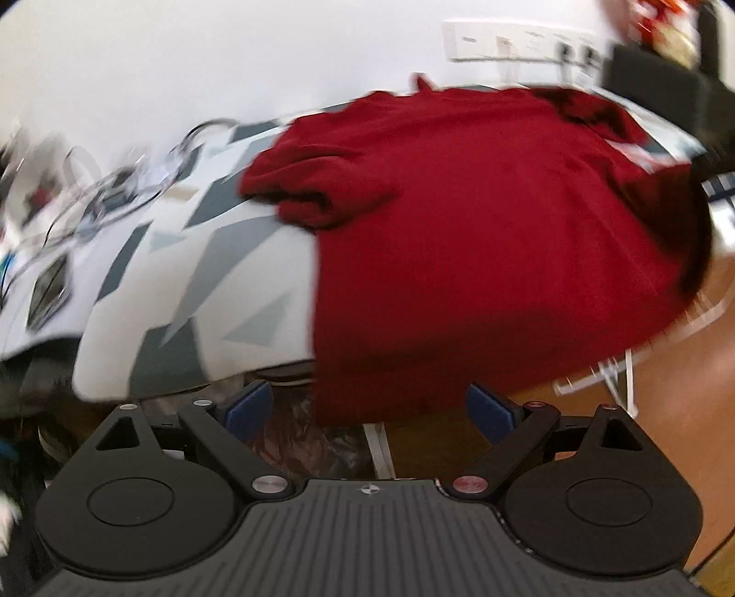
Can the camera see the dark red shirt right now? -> Yes.
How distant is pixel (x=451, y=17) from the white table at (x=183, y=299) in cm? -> 70.6
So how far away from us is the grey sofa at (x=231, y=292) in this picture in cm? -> No grey sofa in this image.
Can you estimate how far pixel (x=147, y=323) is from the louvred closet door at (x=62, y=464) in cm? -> Can't see any louvred closet door.
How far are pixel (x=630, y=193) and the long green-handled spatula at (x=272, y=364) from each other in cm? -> Not in view.
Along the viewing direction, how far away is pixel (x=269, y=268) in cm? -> 26.3
